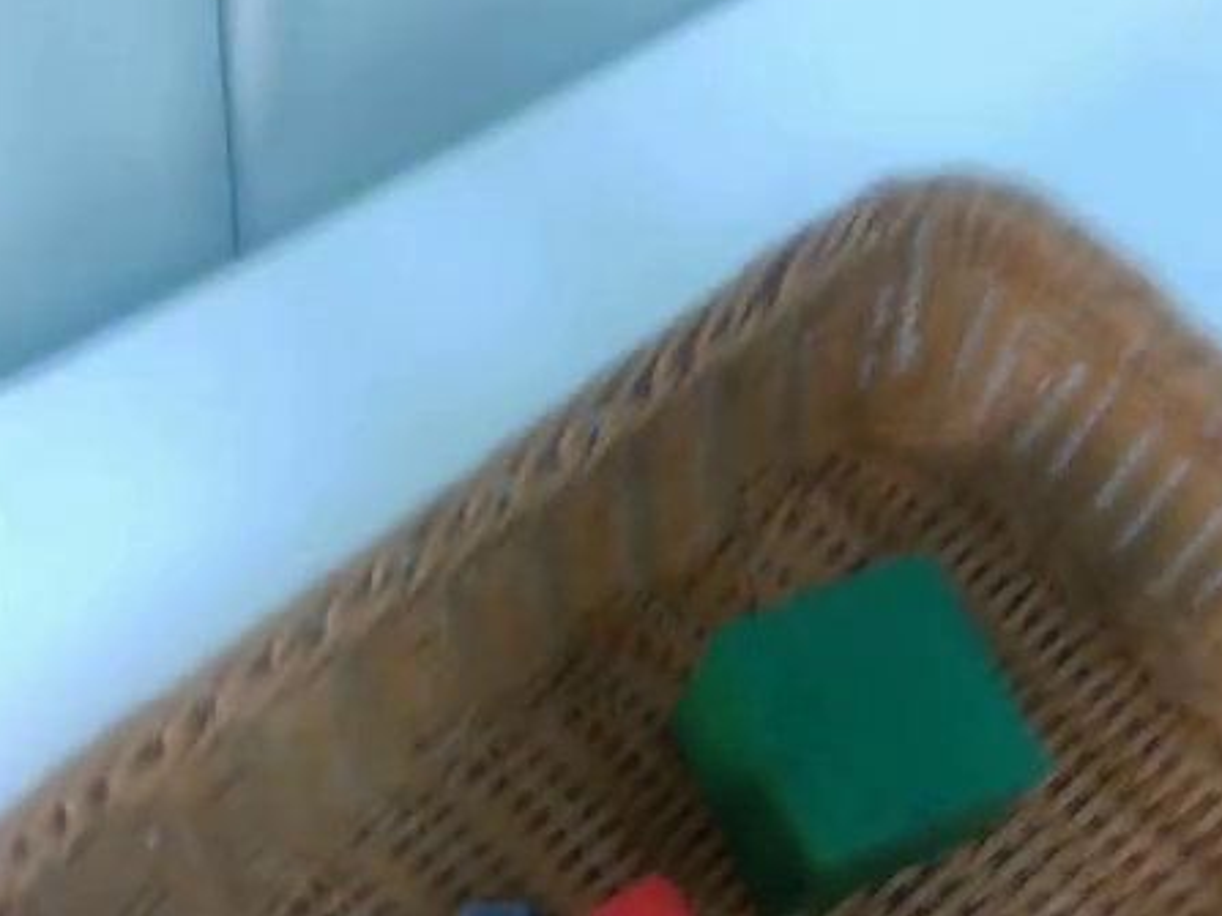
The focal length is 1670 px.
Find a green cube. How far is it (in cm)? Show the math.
Pixel: (851, 728)
Opposite edges: (709, 799), (993, 664)
Apparent size = sqrt((993 - 709)^2 + (799 - 664)^2) = 314 px
Real size ≈ 6.3 cm
Distance from the camera = focal length * real size / apparent size = 1670 * 6.3 / 314 = 33.5 cm
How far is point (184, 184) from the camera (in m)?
0.431
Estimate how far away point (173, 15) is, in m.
0.383
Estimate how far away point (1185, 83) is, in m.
0.485
